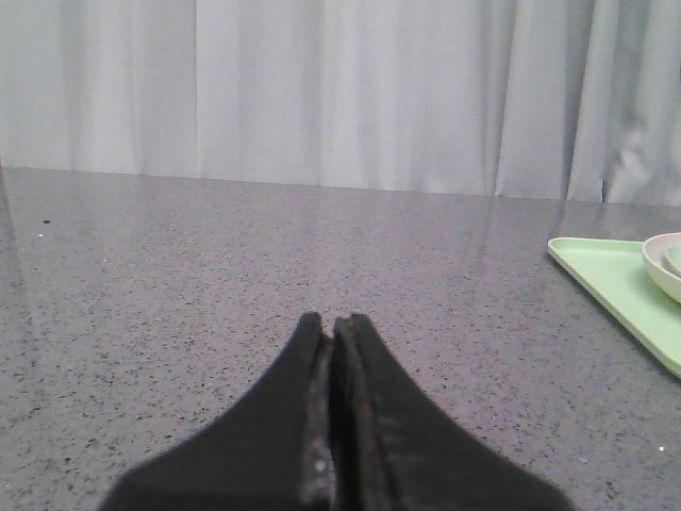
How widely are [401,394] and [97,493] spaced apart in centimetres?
18.7

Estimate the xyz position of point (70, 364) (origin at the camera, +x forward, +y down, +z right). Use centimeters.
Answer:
(29.9, 7.5, -15.4)

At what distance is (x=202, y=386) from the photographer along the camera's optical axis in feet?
0.935

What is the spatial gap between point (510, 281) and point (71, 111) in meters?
0.636

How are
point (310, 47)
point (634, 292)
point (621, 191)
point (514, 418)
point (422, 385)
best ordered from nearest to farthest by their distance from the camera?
point (514, 418) < point (422, 385) < point (634, 292) < point (310, 47) < point (621, 191)

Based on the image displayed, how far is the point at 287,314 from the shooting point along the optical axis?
0.371 m

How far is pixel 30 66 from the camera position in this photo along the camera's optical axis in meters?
0.721

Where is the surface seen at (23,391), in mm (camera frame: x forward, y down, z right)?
(273, 83, -165)

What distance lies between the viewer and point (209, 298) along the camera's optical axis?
388 mm

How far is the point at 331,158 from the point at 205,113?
0.188 m

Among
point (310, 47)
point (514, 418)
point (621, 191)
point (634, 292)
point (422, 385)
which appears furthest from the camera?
point (621, 191)

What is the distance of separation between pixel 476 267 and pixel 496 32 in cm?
38.4

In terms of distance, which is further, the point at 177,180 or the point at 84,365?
the point at 177,180

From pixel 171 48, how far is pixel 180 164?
15.9cm

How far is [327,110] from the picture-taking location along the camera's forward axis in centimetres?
73.9

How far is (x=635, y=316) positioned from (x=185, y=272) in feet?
1.162

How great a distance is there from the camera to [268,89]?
28.72 inches

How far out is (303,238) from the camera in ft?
1.752

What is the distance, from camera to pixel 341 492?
9.1 cm

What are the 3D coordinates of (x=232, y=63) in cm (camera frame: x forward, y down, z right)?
(71.8, -23.1, -14.9)

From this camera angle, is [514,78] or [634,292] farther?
[514,78]

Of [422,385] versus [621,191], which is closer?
[422,385]

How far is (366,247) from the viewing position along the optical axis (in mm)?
515
